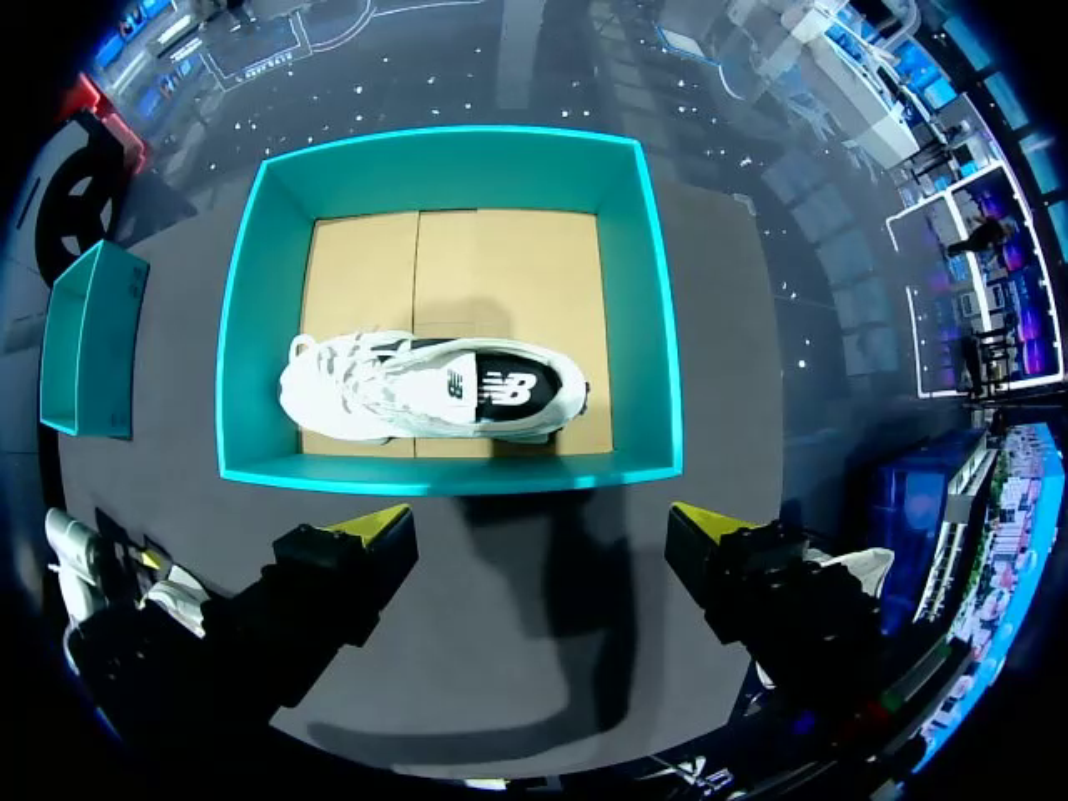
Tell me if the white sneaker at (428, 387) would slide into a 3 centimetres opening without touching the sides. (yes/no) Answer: No
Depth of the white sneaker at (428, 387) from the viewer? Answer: 267 millimetres
